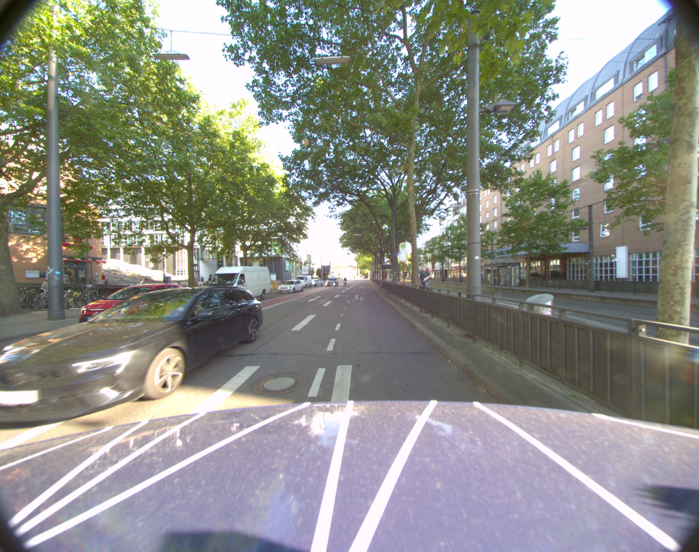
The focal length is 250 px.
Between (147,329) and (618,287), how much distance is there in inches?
942

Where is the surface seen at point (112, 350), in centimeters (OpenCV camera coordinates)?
(-294, 89, 303)

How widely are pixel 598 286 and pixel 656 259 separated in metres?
14.8

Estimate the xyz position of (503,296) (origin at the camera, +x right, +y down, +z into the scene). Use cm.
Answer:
(1186, 138, 1912)

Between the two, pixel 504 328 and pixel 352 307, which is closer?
pixel 504 328

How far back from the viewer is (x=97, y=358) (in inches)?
110

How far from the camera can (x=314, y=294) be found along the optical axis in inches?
971

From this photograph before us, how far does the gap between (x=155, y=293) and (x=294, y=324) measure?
578 centimetres

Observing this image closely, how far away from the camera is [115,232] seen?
22128mm

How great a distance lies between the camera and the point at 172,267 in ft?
202

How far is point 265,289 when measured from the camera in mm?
19006

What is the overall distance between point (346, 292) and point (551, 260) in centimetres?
3442

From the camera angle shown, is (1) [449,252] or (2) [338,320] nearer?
(2) [338,320]

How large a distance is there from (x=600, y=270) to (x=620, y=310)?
26377mm

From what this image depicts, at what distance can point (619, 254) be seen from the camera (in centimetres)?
2756

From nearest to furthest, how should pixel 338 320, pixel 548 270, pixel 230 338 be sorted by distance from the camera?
1. pixel 230 338
2. pixel 338 320
3. pixel 548 270

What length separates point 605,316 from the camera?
978cm

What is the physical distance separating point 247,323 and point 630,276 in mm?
39176

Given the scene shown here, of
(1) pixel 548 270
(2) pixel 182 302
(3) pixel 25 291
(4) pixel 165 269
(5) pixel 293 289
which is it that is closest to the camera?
(2) pixel 182 302

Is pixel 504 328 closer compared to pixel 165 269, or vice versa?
pixel 504 328

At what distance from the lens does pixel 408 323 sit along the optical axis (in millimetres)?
7894

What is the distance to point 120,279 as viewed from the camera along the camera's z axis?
43.9 meters

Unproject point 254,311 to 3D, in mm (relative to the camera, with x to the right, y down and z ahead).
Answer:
(-2463, 835, 6286)
